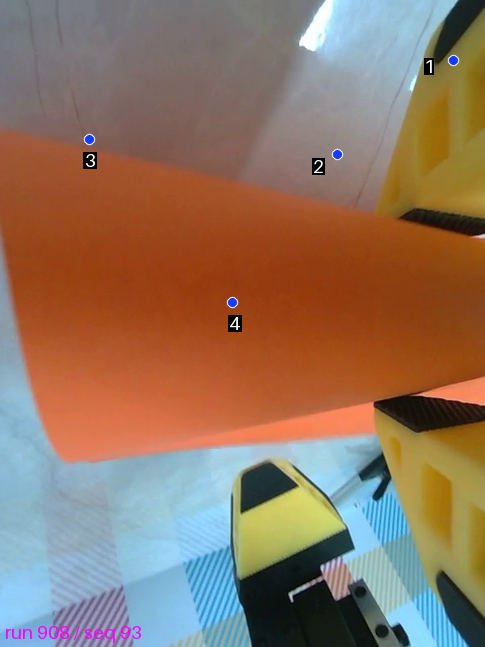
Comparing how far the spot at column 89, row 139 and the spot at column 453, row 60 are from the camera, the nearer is the spot at column 453, row 60.
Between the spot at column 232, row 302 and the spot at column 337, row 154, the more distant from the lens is the spot at column 337, row 154.
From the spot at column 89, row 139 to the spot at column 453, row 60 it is 7.4 cm.
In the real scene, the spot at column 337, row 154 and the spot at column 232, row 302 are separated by 8.8 cm, point to point.
